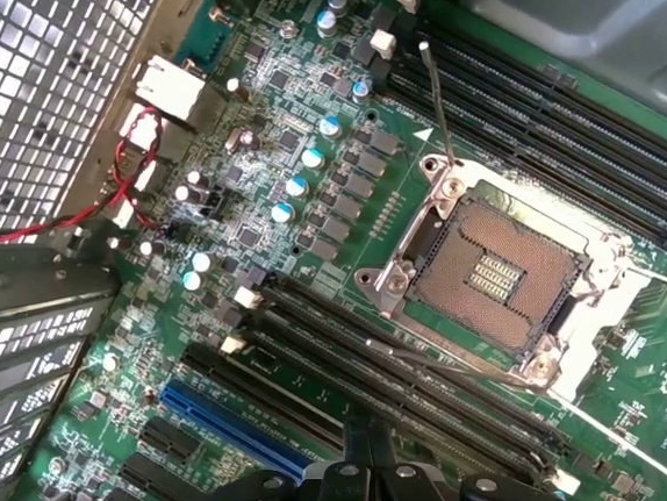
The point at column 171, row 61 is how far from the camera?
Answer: approximately 188 mm
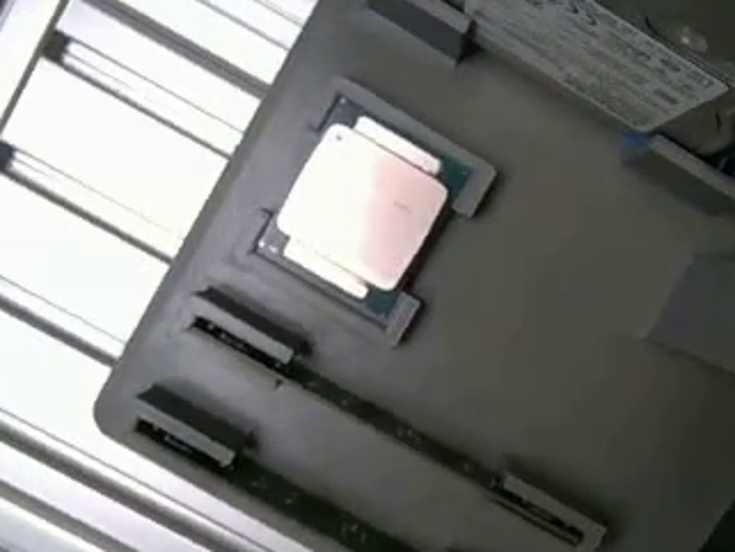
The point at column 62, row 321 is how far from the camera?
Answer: approximately 307 mm
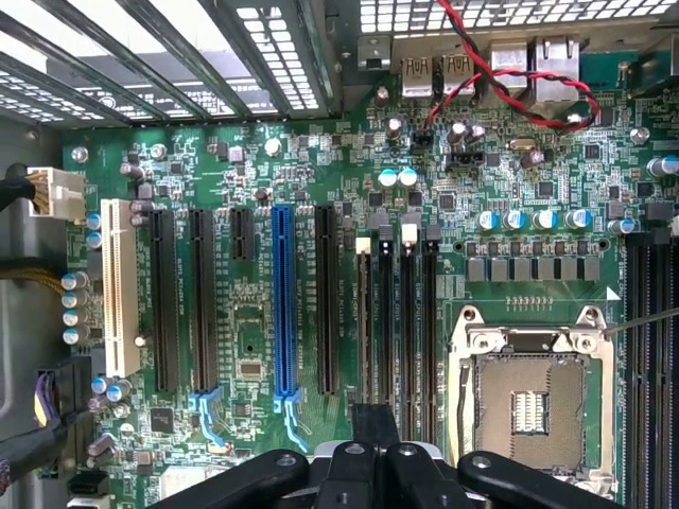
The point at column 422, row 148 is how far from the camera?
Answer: approximately 193 mm
